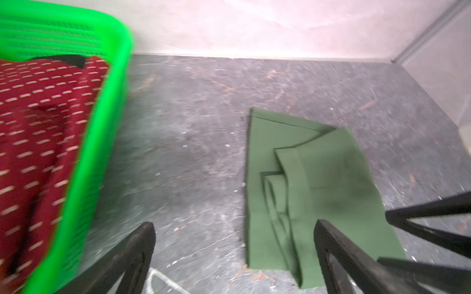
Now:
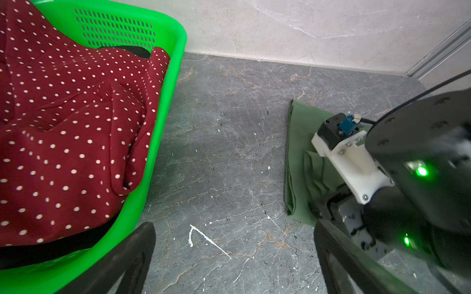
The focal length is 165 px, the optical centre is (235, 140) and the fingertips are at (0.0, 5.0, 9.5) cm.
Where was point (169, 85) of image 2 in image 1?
[105, 105]
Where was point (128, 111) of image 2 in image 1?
[32, 156]
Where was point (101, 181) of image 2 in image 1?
out of view
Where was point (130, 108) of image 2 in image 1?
[36, 151]
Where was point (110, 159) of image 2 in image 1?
out of view
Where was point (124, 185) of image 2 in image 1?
[12, 272]
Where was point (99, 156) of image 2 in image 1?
out of view
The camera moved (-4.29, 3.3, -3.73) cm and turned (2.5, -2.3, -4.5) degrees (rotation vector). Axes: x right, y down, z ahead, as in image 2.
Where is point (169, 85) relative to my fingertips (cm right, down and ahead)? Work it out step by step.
Match in image 1: (105, 105)
Lens distortion: small
With the camera's turn undone = (105, 105) rotated by (-2.5, 2.3, 4.5) degrees = (119, 104)
Shift in x = 119 - 169 = -50 px
Pixels from centre = 119 - 235 = -116 px
Depth = (focal length * move right - pixels from centre * move ahead) / shift = (165 * (-4.29) - (-116) * (-3.73)) / (-50) = (-707.85 - 432.68) / (-50) = -1140.53 / (-50) = 22.8 cm
Right of the camera: about -9.0 cm
Down from the camera: about -7.2 cm
Offset = (right, down, depth) - fingertips = (-9.0, -7.2, 22.8) - (0.0, 5.0, 9.5) = (-9.0, -12.2, 13.3) cm
Is that point where the fingertips would close? no
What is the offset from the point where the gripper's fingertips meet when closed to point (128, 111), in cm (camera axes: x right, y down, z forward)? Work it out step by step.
Match in image 1: (32, 156)
Lens distortion: small
With the camera's turn undone = (32, 156) rotated by (-2.5, 2.3, 4.5) degrees = (46, 147)
Shift in x = 46 - 128 = -82 px
Pixels from centre = 46 - 235 = -189 px
Depth = (focal length * move right - pixels from centre * move ahead) / shift = (165 * (-4.29) - (-189) * (-3.73)) / (-82) = (-707.85 - 704.97) / (-82) = -1412.82 / (-82) = 17.2 cm
Right of the camera: about -11.1 cm
Down from the camera: about -2.8 cm
Offset = (right, down, depth) - fingertips = (-11.1, -2.8, 17.2) - (0.0, 5.0, 9.5) = (-11.1, -7.8, 7.7) cm
Is that point where the fingertips would close? no
